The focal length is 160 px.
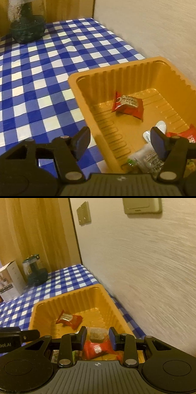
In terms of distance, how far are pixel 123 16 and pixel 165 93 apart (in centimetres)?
30.1

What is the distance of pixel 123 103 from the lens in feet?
0.910

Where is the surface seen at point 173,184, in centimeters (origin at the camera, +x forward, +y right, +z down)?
(5.4, 2.9, 3.6)

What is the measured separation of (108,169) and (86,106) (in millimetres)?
100

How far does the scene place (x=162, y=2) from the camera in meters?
0.315

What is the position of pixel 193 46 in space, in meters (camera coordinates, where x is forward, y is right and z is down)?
(0.289, 0.202, -0.110)

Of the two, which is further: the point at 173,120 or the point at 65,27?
the point at 65,27

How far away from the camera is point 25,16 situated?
39.9cm

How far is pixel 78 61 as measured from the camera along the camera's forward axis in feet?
1.340

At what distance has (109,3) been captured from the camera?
511mm

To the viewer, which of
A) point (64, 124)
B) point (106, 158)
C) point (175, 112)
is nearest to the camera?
point (106, 158)

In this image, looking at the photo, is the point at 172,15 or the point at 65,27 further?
the point at 65,27

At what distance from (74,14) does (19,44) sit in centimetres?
26.8

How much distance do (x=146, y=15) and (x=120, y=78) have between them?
0.217 meters

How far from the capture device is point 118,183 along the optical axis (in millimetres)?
58

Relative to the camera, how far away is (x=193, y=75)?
0.314 metres

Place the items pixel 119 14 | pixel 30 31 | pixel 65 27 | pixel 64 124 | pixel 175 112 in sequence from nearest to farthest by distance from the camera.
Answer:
pixel 64 124, pixel 175 112, pixel 30 31, pixel 119 14, pixel 65 27

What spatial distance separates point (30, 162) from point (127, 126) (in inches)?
9.06

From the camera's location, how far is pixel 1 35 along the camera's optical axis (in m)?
0.496

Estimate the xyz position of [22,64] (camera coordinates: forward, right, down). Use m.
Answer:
(0.395, -0.205, -0.086)

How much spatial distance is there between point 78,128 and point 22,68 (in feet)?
0.767

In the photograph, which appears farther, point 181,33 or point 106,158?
point 181,33

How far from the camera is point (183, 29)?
0.294 meters
